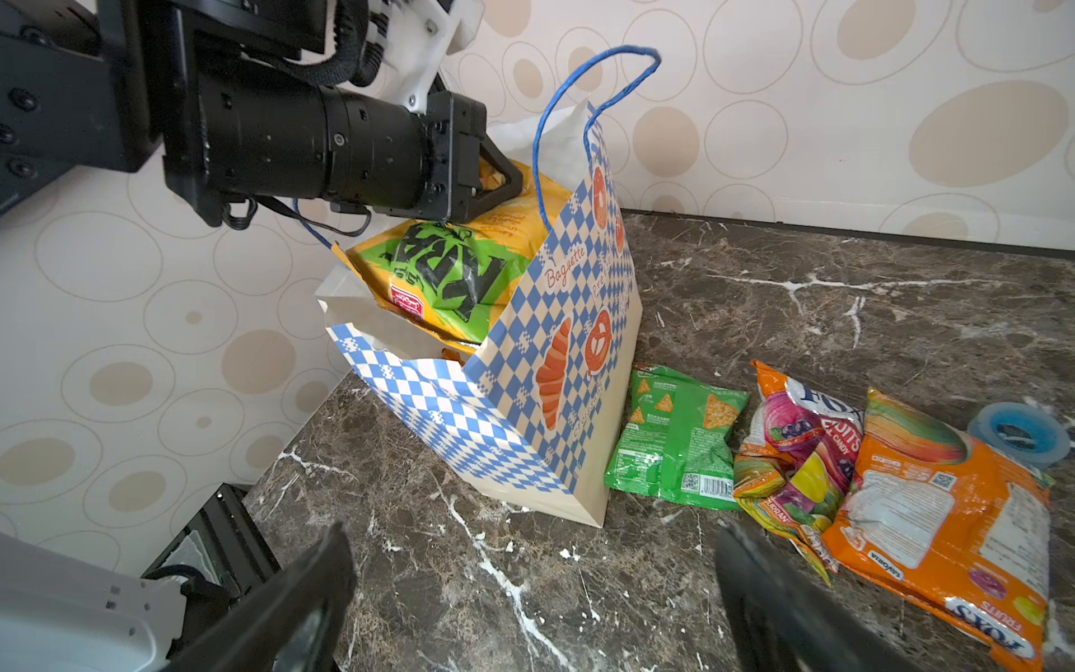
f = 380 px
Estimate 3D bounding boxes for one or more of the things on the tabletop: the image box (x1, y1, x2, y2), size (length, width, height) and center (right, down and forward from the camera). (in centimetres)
blue checkered paper bag: [328, 104, 641, 526], [24.6, 11.7, 27.3], [3.0, 3.7, 33.8] cm

